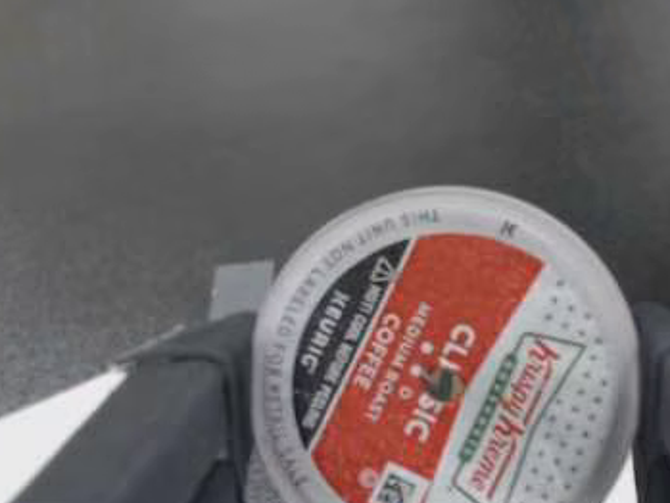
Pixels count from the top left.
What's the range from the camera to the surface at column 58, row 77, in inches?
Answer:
Around 17.9 inches
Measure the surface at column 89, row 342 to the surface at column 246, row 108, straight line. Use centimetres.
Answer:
Around 10.3 centimetres
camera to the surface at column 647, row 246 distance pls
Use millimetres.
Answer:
Around 351 millimetres
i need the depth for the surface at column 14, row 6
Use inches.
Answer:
Around 19.2 inches
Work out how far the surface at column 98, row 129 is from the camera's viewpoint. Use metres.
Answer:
Around 0.431 metres
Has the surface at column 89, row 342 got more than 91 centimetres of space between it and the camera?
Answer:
No
